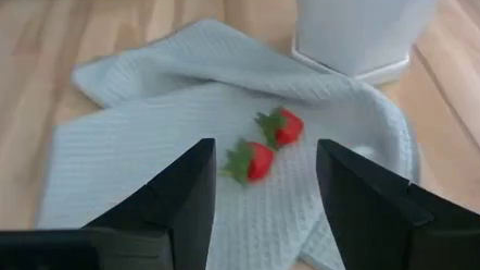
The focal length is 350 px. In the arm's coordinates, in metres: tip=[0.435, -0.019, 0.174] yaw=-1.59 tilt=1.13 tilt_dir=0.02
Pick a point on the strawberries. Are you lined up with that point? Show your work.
Strawberries: at (288, 127)
Spot straight below the gripper: below the image
Gap right in the image ≈ 0.018 m
Gap up in the image ≈ 0.128 m
Image right, in the arm's axes = (cos(yaw), sin(yaw)) = (cos(-1.59), sin(-1.59)) = (-0.019, -1.000)
Image up, in the arm's axes = (-sin(yaw), cos(yaw)) = (1.000, -0.019)
Move = gap right × image right + gap up × image up = 0.018 × (-0.019, -1.000) + 0.128 × (1.000, -0.019) = (0.128, -0.020) m
Goal = tip + move = (0.435, -0.019) + (0.128, -0.020) = (0.563, -0.039) m
Distance to move = √(0.128² + (-0.020)²) = 0.130 m
Lined up (within 0.02 m)? 0.130 ≥ 0.02, so no
